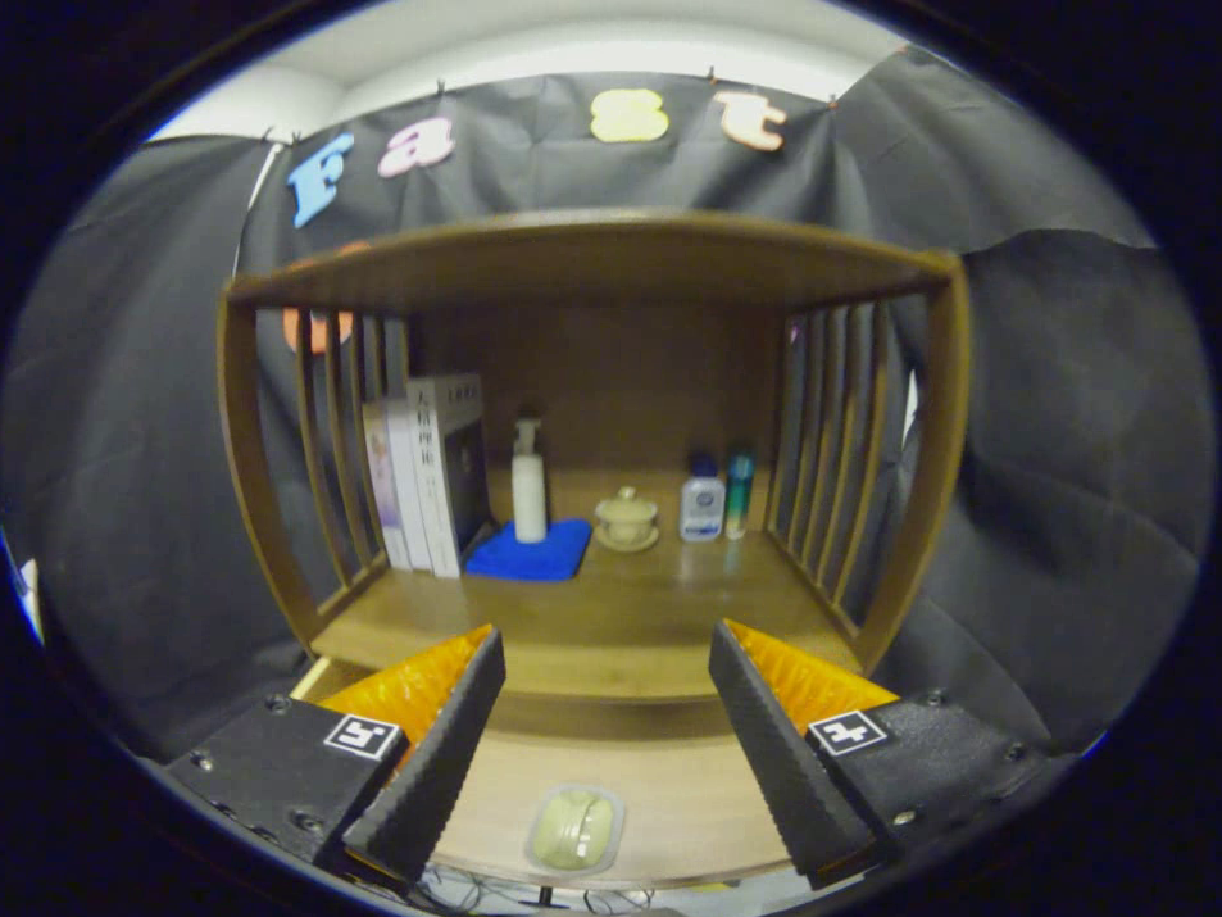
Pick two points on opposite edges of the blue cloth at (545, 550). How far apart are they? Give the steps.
Physical size ≈ 13.7 cm
Edges: (476, 550), (584, 550)
Size in pixels = 584 − 476 = 108 px
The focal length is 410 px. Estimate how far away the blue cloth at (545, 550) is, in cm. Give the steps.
Distance = focal length × physical size ÷ size in pixels = 410 × 13.7 ÷ 108 = 52.0 cm
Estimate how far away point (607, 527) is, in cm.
54.2
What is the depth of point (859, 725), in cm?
6.2
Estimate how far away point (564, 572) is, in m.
0.469
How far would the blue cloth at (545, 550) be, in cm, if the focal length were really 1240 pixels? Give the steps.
Distance = focal length × physical size ÷ size in pixels = 1240 × 13.7 ÷ 108 = 157.3 cm
